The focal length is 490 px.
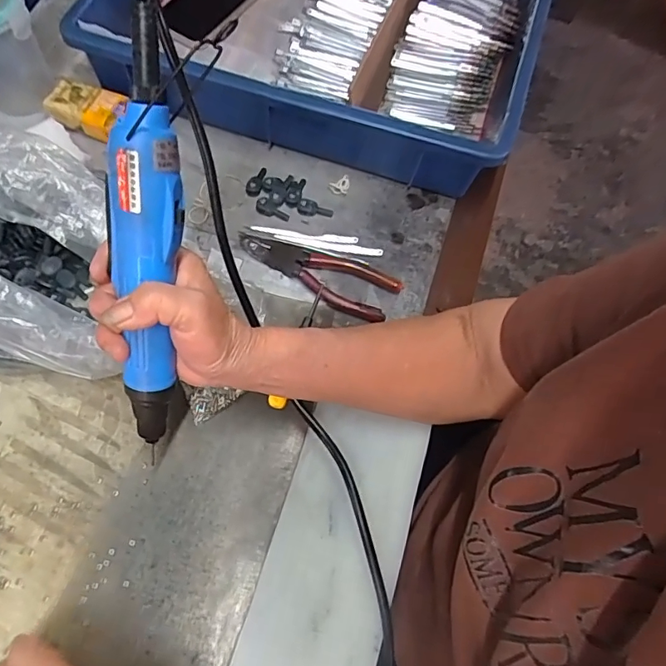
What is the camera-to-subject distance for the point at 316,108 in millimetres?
435

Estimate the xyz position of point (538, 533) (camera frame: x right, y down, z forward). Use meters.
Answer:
(0.108, 0.108, 0.268)

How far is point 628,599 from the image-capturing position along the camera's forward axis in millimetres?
216

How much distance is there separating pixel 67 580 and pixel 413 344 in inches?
11.82

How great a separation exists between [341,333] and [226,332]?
0.275 ft

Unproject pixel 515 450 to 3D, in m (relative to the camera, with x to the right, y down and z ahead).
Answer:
(0.101, 0.067, 0.286)

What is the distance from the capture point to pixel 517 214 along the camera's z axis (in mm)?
1234

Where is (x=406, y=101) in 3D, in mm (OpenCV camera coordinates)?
(72, -239, 529)

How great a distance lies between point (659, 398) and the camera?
22.0 cm

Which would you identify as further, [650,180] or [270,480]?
[650,180]

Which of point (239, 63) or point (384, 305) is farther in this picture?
point (239, 63)

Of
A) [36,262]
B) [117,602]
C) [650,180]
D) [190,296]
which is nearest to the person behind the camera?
[190,296]

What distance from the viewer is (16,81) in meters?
0.45

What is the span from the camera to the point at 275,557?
1.135 ft

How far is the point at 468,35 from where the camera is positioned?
0.51 m

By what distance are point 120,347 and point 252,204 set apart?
0.24m

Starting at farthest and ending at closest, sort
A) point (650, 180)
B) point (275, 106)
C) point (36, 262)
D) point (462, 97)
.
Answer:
point (650, 180), point (462, 97), point (275, 106), point (36, 262)

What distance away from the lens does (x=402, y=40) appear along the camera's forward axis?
51.3 cm

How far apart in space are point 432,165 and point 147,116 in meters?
0.29

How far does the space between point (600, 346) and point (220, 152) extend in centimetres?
40.3

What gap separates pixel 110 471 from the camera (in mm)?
358

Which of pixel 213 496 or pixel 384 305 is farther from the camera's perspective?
pixel 384 305

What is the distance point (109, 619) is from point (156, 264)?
0.25 metres
